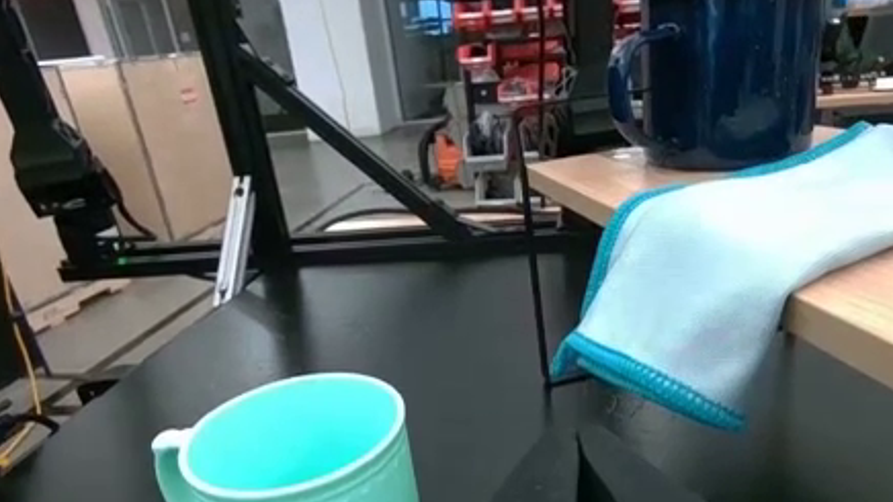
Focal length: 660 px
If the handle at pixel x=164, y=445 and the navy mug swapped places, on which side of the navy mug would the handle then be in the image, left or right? right
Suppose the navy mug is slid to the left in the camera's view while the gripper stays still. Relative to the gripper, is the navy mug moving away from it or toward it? toward it
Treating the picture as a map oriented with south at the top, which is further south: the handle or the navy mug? the navy mug
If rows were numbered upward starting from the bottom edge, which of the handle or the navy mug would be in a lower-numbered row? the handle
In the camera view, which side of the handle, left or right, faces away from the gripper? left
